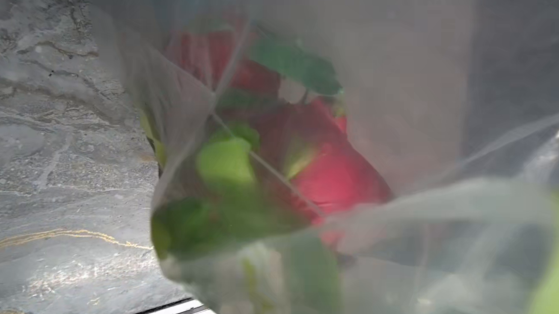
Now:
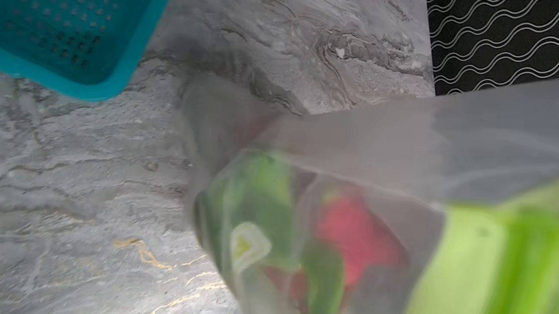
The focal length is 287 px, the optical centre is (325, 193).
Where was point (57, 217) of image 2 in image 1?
[82, 112]
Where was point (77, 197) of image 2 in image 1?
[106, 95]
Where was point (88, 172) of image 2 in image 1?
[122, 71]
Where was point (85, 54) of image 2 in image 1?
out of view
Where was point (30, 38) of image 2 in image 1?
out of view
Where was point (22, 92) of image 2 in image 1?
out of view
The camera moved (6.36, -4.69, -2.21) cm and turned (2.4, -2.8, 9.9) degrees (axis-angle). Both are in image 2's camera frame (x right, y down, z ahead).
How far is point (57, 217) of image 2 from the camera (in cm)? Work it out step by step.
Match in image 1: (82, 112)
Lens distortion: small, but non-square pixels can throw off triangulation
Depth by eye ≈ 31.5 cm
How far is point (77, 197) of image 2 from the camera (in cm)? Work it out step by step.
Match in image 1: (106, 95)
Lens distortion: small, but non-square pixels can throw off triangulation
Depth by eye ≈ 32.6 cm
